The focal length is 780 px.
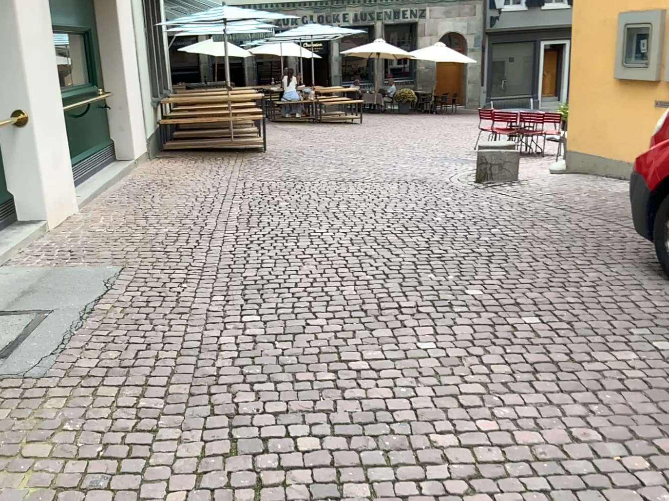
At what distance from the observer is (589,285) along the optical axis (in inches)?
194

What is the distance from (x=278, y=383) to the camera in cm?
353

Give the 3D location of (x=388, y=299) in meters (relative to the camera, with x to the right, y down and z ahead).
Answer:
(0.32, 0.30, 4.68)

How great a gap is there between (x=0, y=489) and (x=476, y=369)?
6.98 ft

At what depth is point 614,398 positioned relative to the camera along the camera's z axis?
335cm

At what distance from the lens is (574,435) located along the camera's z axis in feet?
9.95

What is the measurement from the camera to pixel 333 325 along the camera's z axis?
4267 millimetres

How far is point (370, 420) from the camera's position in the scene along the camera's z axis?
125 inches

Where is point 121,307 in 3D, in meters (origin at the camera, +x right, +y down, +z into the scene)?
(-1.28, 0.34, 4.57)

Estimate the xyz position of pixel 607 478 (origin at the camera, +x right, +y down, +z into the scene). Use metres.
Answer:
(0.94, 0.79, 2.72)

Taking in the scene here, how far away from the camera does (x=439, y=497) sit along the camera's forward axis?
103 inches

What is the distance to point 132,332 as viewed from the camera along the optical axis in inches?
164

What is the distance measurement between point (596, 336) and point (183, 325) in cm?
219

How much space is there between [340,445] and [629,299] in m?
2.43

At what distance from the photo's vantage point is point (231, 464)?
2838mm
